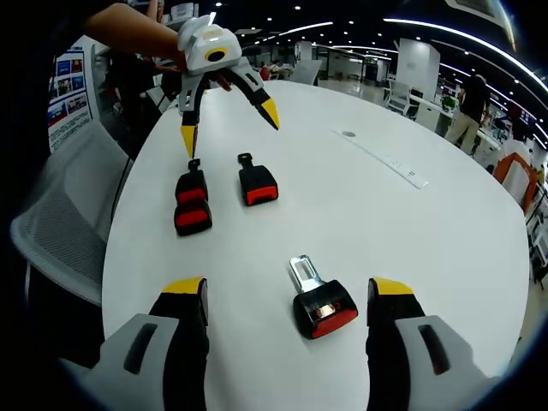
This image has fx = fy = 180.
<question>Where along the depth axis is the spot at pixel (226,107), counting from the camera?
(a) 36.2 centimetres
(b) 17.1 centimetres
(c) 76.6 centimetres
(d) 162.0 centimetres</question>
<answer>(c)</answer>
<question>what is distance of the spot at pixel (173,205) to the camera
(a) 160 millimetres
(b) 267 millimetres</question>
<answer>(b)</answer>
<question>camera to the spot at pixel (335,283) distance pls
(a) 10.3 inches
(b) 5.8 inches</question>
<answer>(b)</answer>
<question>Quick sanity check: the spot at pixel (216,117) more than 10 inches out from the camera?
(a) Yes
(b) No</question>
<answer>(a)</answer>
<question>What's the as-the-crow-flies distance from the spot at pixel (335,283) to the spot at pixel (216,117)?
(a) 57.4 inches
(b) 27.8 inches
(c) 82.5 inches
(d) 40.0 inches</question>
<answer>(b)</answer>
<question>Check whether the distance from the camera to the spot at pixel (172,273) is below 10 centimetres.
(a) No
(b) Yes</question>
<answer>(a)</answer>
